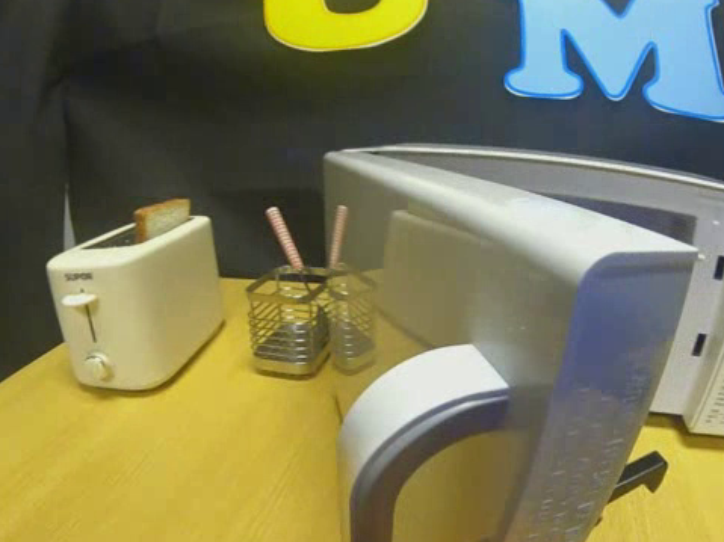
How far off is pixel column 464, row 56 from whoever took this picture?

67 centimeters

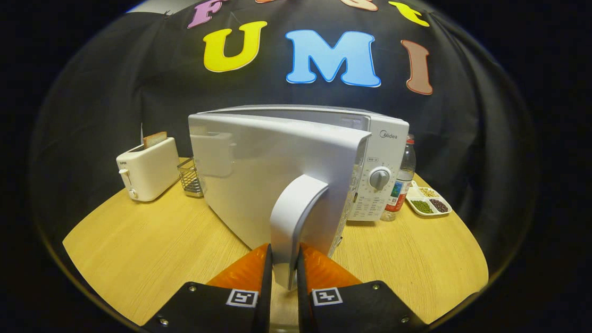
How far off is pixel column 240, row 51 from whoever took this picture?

54 centimeters

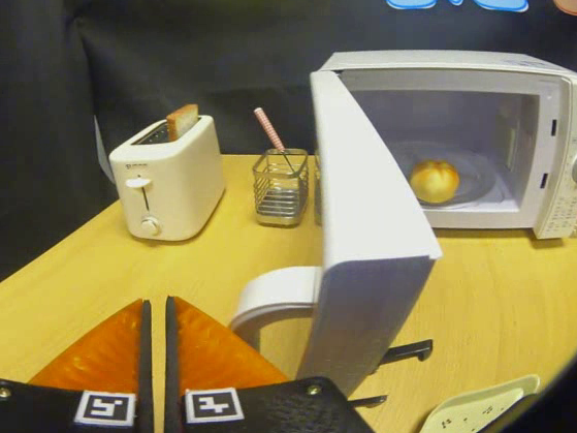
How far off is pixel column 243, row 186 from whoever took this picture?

62 centimeters

